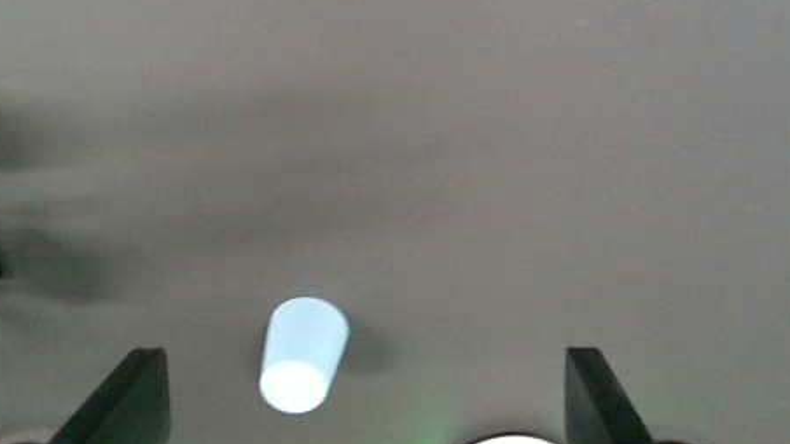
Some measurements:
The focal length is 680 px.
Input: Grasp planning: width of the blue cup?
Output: roughly 6.9 centimeters
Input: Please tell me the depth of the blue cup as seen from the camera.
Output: roughly 58.9 centimeters
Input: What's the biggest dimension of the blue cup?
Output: roughly 10.7 centimeters
